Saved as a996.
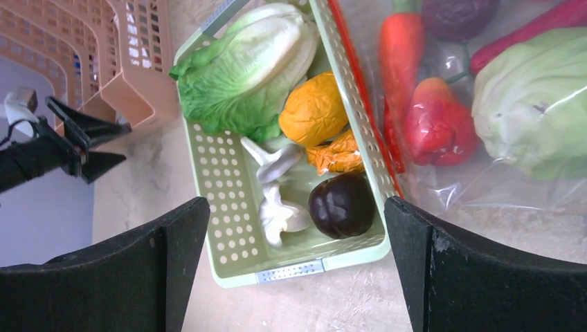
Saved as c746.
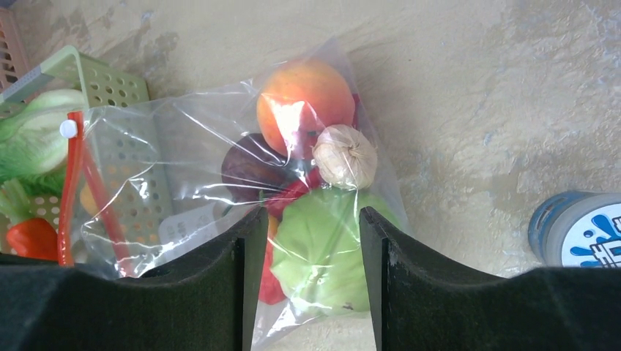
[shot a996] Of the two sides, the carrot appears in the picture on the right.
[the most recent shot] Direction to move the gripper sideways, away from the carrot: right.
